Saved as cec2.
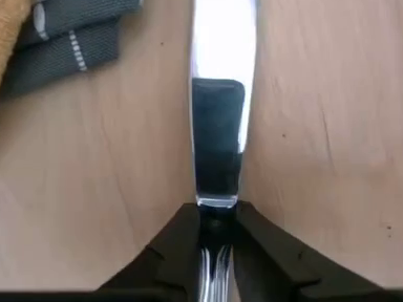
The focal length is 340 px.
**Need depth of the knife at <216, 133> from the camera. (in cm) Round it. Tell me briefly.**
Somewhere near 10cm.

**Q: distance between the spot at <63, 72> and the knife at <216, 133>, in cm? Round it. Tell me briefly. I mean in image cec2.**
Roughly 5cm.

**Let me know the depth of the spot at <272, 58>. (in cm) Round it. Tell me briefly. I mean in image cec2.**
The depth is 11cm.

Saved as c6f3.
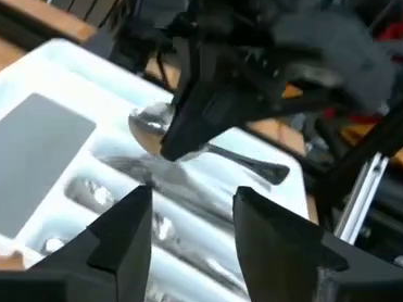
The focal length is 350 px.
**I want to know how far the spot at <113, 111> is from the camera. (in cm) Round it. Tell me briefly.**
Its depth is about 42cm.

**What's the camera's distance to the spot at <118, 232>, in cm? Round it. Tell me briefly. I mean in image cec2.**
It's roughly 11cm from the lens.

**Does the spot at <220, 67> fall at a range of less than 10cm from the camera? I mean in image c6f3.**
Nope.

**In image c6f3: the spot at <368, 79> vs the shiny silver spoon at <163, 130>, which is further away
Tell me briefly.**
It's the shiny silver spoon at <163, 130>.

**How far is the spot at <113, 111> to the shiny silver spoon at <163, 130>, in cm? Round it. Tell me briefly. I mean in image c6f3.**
That's roughly 21cm.

